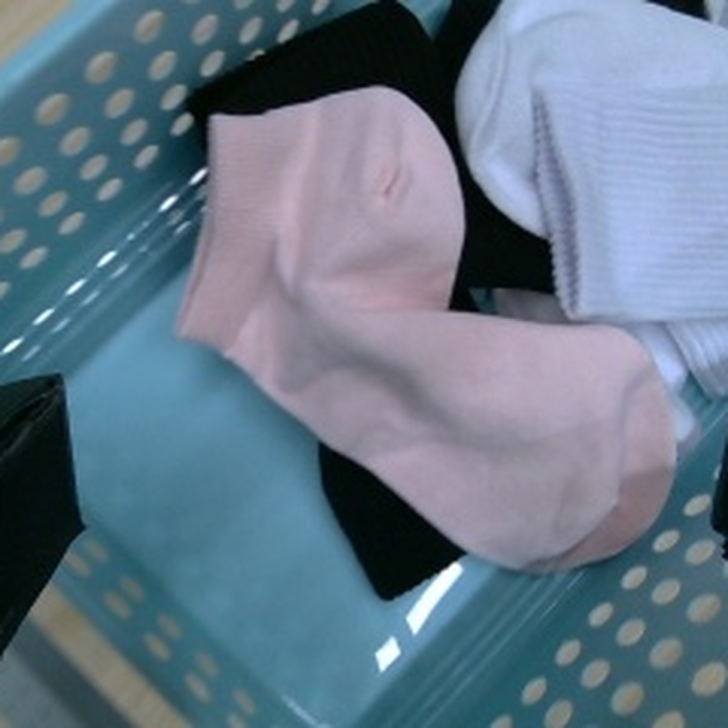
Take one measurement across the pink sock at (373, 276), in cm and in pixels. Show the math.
True span ≈ 16.6 cm
Edges: (210, 152), (662, 496)
Span in the image = sqrt((662 - 210)^2 + (496 - 152)^2) = 568 px
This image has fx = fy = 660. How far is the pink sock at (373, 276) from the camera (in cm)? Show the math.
Depth = focal length * true span / span in the image = 660 * 16.6 / 568 = 19.3 cm
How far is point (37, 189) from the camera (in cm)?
17.0
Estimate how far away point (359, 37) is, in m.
0.192
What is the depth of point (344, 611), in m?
0.211
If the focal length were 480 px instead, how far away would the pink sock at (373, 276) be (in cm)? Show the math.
Depth = focal length * true span / span in the image = 480 * 16.6 / 568 = 14.0 cm
